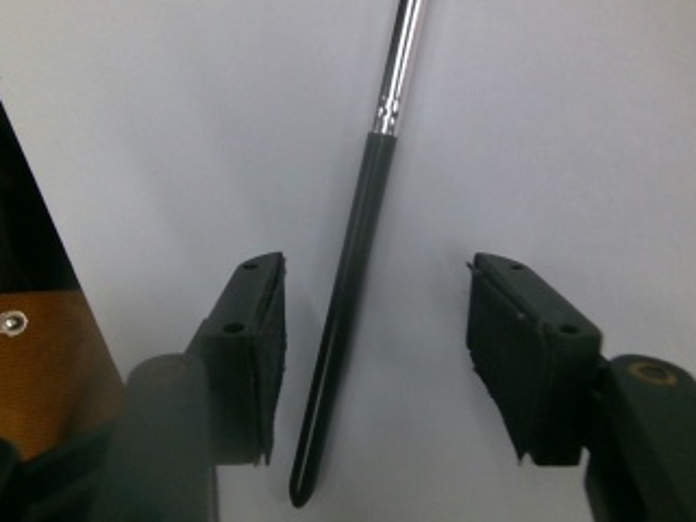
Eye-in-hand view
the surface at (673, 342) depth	11.6 cm
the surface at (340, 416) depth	13.3 cm
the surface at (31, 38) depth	14.0 cm
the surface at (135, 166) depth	13.8 cm
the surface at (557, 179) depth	11.7 cm
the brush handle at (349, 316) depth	12.5 cm
